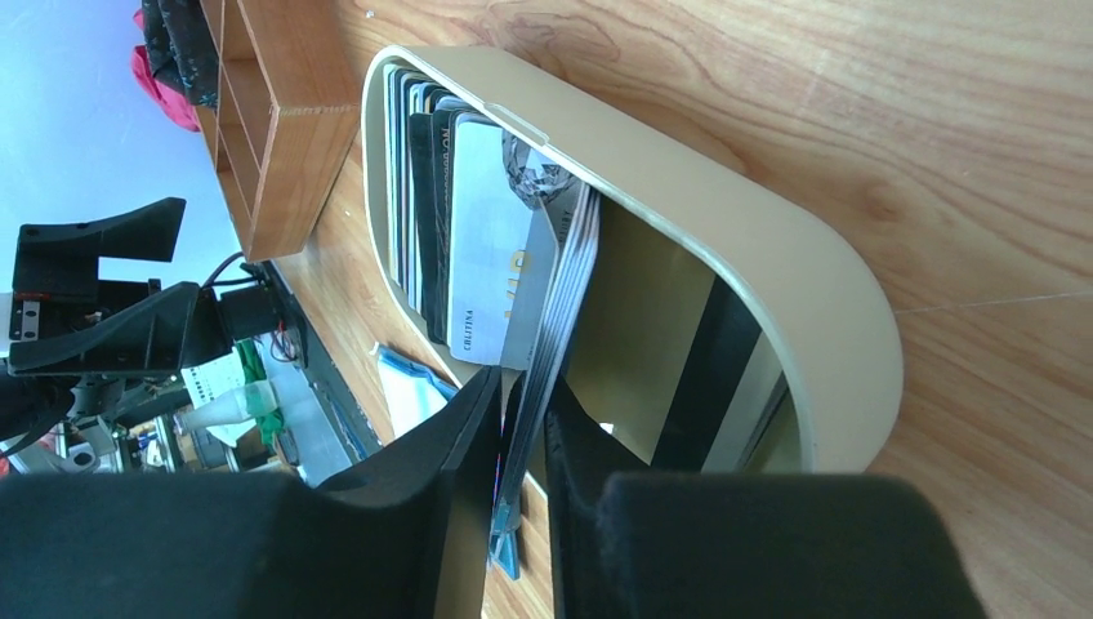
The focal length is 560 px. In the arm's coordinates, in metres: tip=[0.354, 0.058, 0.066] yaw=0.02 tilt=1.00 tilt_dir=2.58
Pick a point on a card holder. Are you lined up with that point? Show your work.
Card holder: at (704, 237)
Going straight down, the gripper lands at: (585, 355)
Gap right in the image ≈ 0.050 m
Gap up in the image ≈ 0.049 m
Image right, in the arm's axes = (cos(yaw), sin(yaw)) = (cos(0.02), sin(0.02)) = (1.000, 0.020)
Image up, in the arm's axes = (-sin(yaw), cos(yaw)) = (-0.020, 1.000)
Move = gap right × image right + gap up × image up = 0.050 × (1.000, 0.020) + 0.049 × (-0.020, 1.000) = (0.049, 0.050) m
Goal = tip + move = (0.354, 0.058) + (0.049, 0.050) = (0.403, 0.108) m
Distance to move = √(0.049² + 0.050²) = 0.070 m
Lined up (within 0.02 m)? 0.070 ≥ 0.02, so no
